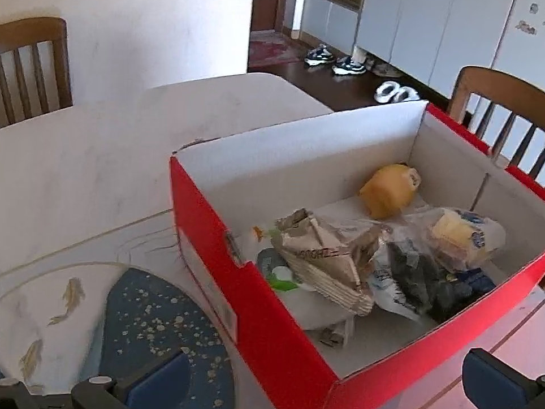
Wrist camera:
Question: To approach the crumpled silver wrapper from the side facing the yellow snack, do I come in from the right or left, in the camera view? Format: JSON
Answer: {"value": "right"}

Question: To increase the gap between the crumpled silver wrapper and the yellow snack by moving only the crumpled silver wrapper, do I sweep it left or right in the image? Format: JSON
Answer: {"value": "left"}

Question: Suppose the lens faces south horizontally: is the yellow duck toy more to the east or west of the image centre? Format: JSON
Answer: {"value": "west"}

